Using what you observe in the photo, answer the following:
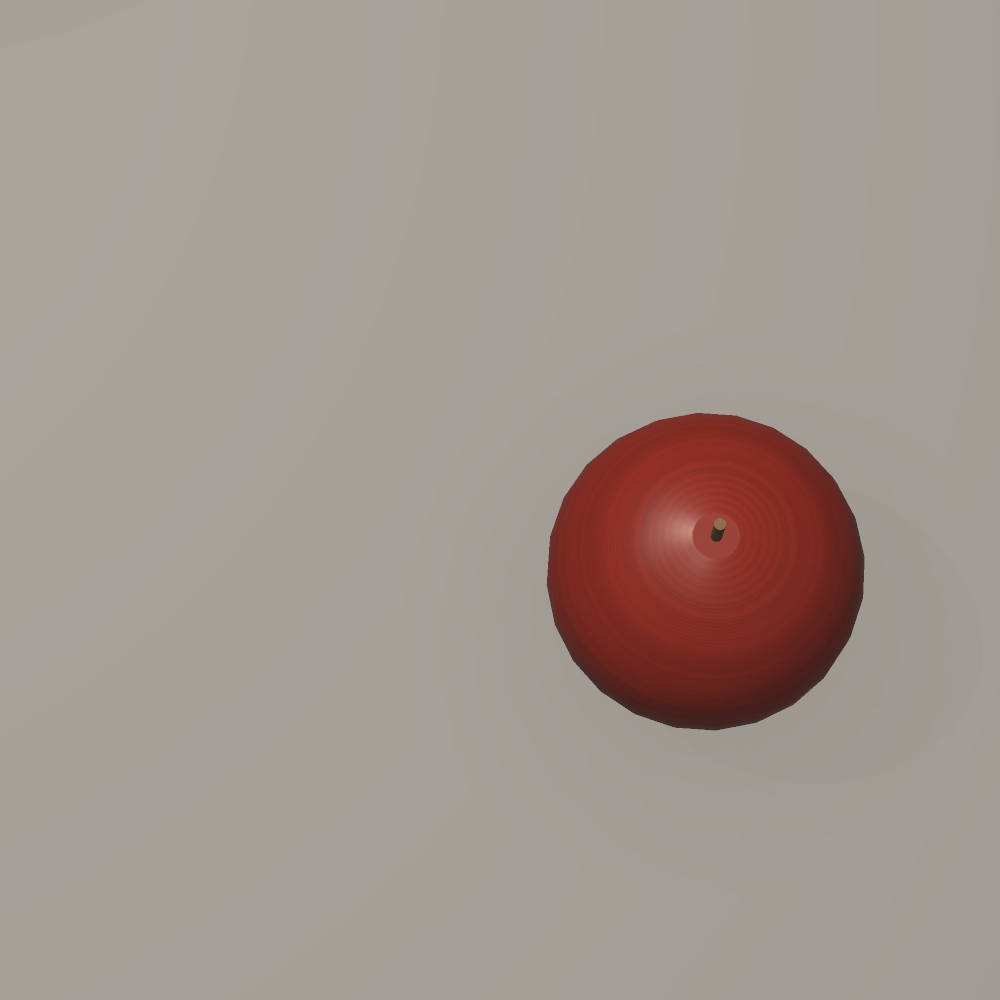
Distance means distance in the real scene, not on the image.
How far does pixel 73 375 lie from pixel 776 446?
17.0 centimetres

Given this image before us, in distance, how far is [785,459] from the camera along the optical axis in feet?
2.121

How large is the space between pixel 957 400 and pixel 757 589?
0.102 m

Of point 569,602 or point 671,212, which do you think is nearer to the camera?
point 569,602

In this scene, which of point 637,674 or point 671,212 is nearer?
point 637,674

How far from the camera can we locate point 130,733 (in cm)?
68.7

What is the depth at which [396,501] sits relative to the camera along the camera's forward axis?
0.701 metres

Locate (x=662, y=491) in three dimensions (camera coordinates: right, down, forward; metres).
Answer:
(0.034, -0.002, 0.638)

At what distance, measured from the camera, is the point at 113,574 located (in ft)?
2.283

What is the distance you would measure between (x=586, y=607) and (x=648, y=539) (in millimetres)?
21

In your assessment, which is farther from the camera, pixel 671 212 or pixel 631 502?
pixel 671 212

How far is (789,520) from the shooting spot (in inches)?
25.09

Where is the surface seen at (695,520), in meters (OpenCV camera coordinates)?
(0.041, 0.004, 0.634)

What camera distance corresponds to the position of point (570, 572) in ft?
2.124

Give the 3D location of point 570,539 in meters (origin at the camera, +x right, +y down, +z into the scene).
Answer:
(0.015, 0.008, 0.649)

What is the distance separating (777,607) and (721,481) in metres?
0.029

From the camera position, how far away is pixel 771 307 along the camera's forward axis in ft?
2.341

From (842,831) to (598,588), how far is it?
90 millimetres

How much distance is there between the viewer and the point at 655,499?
0.638 meters

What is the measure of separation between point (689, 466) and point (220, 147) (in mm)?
155

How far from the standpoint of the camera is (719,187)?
2.366 feet
